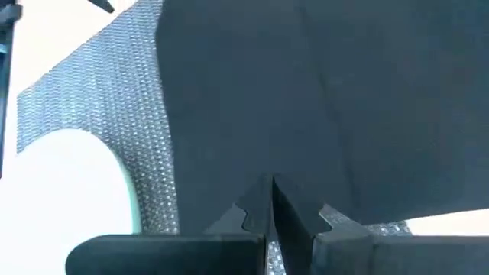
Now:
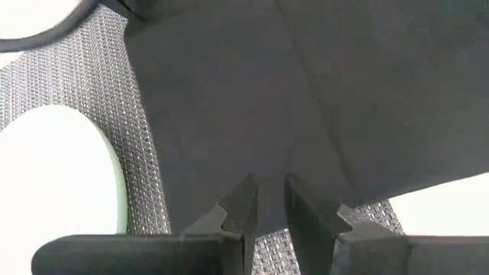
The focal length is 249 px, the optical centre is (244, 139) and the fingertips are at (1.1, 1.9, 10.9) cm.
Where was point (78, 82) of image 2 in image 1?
[90, 105]
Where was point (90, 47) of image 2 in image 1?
[102, 71]
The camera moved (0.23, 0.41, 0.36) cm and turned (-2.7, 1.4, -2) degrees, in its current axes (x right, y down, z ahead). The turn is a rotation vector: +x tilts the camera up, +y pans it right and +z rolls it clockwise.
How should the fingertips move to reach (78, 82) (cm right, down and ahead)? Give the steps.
Same point in image 1: (90, 105)
Lens distortion: small
With the camera's turn undone = (90, 105) rotated by (2.7, -1.4, 2) degrees = (82, 87)
Shift in y = 87 - 82 = 5 px, too small to triangulate
Depth ~ 26.1 cm
Right of the camera ~ -17.6 cm
Down from the camera ~ -6.0 cm
Offset = (right, down, depth) - fingertips = (-17.6, -6.0, 26.1) - (1.1, 1.9, 10.9) = (-18.7, -7.9, 15.2) cm
Would closing now pinch that exact spot? no
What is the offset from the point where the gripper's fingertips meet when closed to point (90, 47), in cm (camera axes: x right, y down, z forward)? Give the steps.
Same point in image 1: (102, 71)
Lens distortion: small
With the camera's turn undone = (102, 71) rotated by (2.7, -1.4, 2) degrees = (94, 52)
Shift in y = 52 - 47 = 5 px, too small to triangulate
Depth ~ 26.7 cm
Right of the camera ~ -16.7 cm
Down from the camera ~ -9.9 cm
Offset = (right, down, depth) - fingertips = (-16.7, -9.9, 26.7) - (1.1, 1.9, 10.9) = (-17.8, -11.8, 15.8) cm
Would closing now pinch that exact spot? no
